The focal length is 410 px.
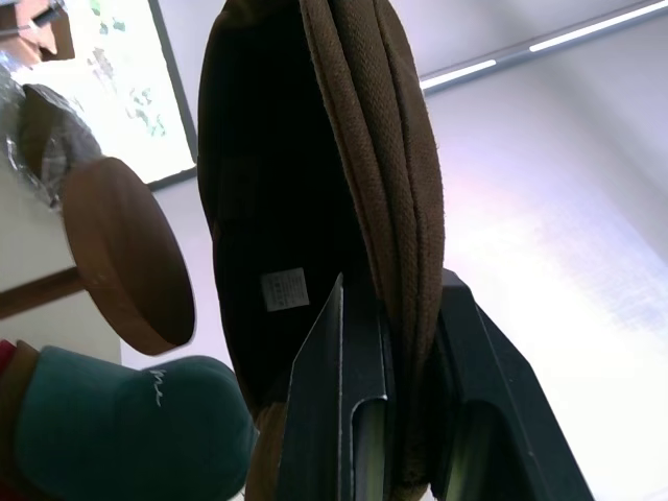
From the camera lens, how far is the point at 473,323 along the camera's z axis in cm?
6.5

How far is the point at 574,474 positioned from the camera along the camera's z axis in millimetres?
54

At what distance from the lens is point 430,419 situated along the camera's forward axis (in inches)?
2.56

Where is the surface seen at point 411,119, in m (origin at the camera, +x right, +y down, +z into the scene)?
(0.013, -0.021, 0.065)

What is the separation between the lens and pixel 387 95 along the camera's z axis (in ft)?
0.208

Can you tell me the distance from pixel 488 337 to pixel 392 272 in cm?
1.8

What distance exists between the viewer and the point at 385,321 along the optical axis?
0.215 ft

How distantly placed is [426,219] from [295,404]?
34 mm

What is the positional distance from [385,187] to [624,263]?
3.061ft

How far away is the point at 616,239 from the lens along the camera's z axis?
0.830m

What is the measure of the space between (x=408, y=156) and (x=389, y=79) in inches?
0.50

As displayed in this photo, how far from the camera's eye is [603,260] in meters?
0.809

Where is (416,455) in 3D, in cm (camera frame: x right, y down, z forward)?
(1.4, 3.4, 6.7)

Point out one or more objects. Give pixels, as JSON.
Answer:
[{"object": "cap", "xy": [314, 158]}]

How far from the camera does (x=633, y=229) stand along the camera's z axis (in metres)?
0.838
